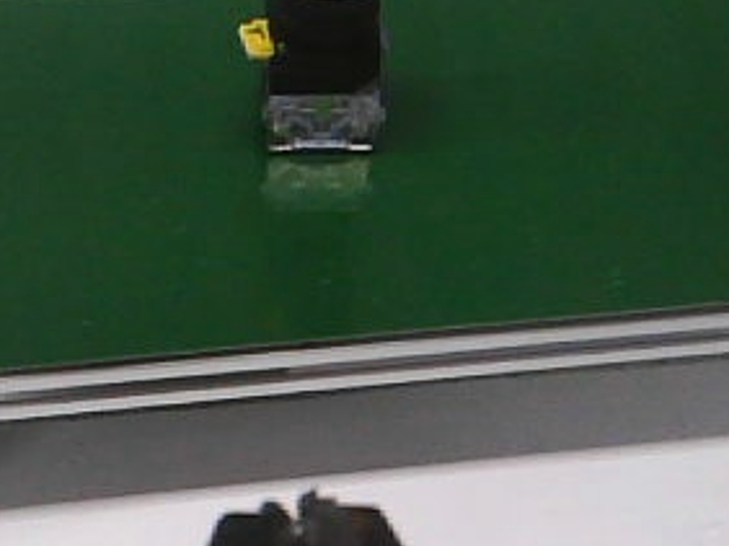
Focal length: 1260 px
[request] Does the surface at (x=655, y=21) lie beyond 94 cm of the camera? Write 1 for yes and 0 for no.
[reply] 0
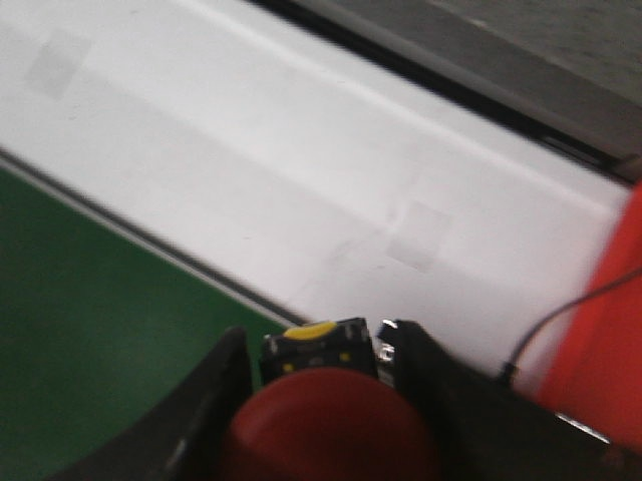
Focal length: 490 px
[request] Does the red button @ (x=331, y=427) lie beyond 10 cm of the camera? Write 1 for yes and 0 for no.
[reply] 0
